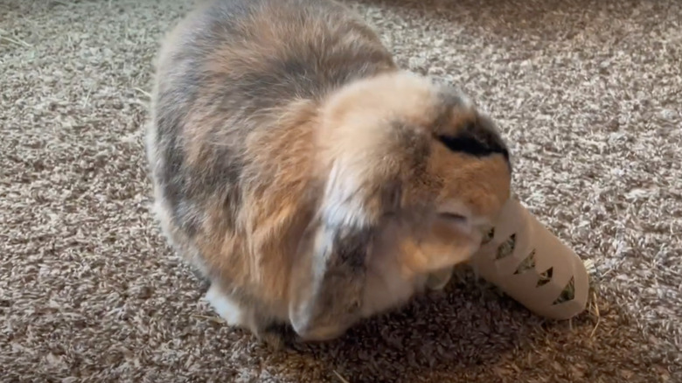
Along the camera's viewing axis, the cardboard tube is 775 millimetres out.
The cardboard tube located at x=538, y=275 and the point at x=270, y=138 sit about 212 millimetres from each other.
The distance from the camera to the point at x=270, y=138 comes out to 704 millimetres.
